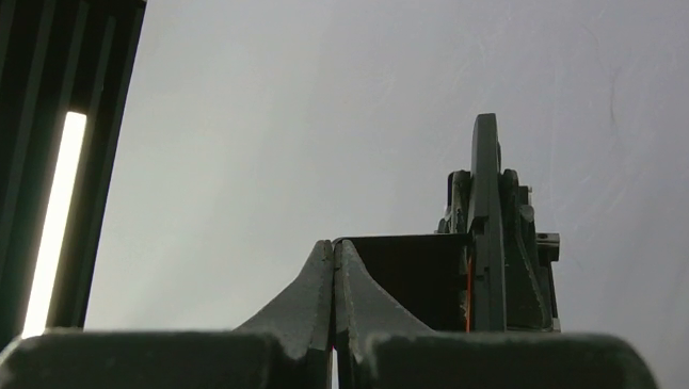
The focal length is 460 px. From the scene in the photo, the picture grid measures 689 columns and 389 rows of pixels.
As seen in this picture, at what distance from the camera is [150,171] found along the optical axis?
0.827m

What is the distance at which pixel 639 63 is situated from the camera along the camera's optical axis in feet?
1.936

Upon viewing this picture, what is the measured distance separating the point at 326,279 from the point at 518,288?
0.139 metres

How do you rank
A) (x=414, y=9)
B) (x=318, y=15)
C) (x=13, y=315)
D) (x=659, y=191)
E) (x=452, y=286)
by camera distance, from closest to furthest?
(x=452, y=286) < (x=659, y=191) < (x=414, y=9) < (x=318, y=15) < (x=13, y=315)

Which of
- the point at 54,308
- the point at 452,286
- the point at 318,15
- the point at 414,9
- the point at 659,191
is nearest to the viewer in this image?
the point at 452,286

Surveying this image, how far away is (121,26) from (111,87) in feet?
1.002

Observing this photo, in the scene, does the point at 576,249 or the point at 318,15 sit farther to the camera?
the point at 318,15

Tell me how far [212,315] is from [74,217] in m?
1.908

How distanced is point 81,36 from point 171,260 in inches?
68.56

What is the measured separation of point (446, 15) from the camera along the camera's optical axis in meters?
0.666

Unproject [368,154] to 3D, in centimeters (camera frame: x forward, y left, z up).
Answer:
(70.1, -3.6, 6.1)

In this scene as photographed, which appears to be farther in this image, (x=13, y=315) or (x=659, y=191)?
(x=13, y=315)

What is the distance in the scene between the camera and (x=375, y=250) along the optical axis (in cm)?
16.2

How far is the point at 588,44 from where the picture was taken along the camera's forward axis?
60.9cm

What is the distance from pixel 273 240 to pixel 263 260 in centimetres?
3.8

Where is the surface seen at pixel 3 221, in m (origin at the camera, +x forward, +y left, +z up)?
(1.947, 1.464, -0.114)

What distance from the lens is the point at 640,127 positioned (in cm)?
58.8

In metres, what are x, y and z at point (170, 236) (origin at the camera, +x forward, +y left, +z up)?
(0.812, 0.309, -0.074)

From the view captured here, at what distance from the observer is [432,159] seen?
0.671m

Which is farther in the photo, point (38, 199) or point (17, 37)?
point (38, 199)

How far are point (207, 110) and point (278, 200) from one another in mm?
206

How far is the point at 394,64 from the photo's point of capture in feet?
2.262

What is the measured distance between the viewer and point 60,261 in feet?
7.543
